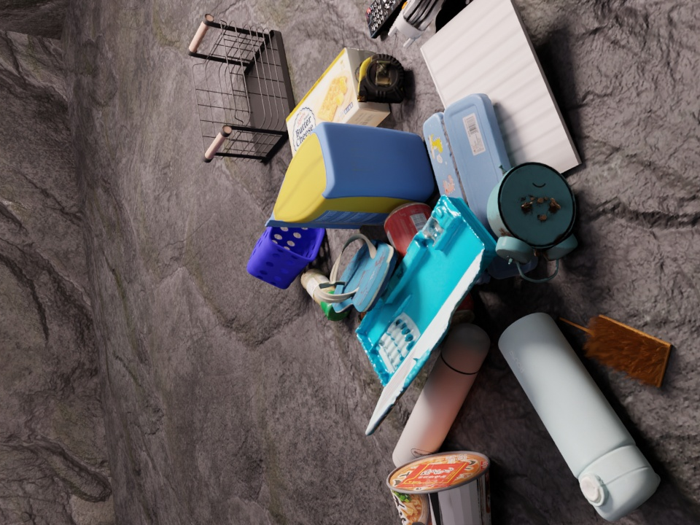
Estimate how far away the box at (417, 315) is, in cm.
73.6
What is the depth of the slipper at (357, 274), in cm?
89.4
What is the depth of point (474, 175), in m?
0.753
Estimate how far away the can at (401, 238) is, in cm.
83.8
